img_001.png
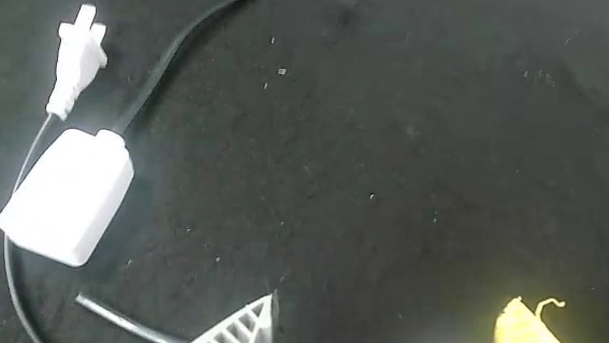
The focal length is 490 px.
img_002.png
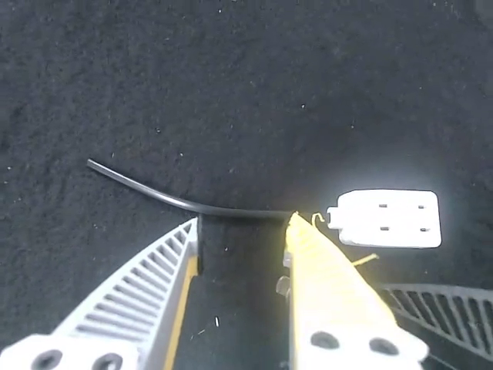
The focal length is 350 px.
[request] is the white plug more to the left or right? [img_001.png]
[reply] left
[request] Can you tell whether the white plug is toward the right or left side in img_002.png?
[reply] right
